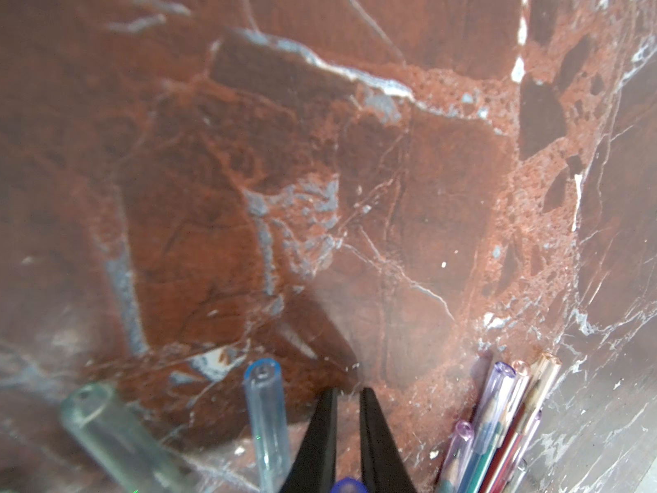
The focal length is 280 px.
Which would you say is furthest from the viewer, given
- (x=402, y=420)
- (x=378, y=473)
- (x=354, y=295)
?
(x=402, y=420)

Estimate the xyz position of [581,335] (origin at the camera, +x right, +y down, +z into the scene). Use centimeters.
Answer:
(15.9, 5.2, 16.2)

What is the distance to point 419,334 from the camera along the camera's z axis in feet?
0.339

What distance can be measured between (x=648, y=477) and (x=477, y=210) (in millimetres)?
804

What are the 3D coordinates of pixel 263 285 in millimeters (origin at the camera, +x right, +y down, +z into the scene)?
(-17, 10, 74)

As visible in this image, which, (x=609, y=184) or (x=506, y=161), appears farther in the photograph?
(x=609, y=184)

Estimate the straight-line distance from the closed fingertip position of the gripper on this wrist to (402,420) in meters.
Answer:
0.038

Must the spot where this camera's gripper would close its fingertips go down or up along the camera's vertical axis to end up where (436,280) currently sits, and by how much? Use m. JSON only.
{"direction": "up", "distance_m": 0.038}

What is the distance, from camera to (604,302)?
0.160 meters

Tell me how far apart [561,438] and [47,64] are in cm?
33.1

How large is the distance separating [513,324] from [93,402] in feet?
0.509

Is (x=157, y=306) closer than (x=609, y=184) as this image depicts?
Yes

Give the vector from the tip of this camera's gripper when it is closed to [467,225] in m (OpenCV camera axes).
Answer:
(0.043, -0.057, 0.000)

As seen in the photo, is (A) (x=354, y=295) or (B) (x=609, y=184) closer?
(A) (x=354, y=295)

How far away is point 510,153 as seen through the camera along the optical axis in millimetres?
92

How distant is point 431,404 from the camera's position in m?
0.122

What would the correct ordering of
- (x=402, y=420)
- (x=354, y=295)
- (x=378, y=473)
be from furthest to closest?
(x=402, y=420) > (x=354, y=295) > (x=378, y=473)

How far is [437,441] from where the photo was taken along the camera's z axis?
0.134 meters

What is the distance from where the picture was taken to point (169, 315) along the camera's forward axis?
0.068 meters

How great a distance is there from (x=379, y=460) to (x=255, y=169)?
0.225 ft

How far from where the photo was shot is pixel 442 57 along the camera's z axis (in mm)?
72

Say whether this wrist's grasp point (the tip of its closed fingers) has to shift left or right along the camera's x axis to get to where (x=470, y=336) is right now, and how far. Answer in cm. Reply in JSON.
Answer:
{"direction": "right", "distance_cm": 5.5}

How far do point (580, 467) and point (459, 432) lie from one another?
25.1 cm

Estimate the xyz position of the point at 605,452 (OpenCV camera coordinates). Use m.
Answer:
(0.305, 0.211, 0.282)

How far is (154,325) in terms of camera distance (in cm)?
6.7

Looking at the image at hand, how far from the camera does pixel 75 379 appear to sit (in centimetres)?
6.5

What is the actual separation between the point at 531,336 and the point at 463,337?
5.5cm
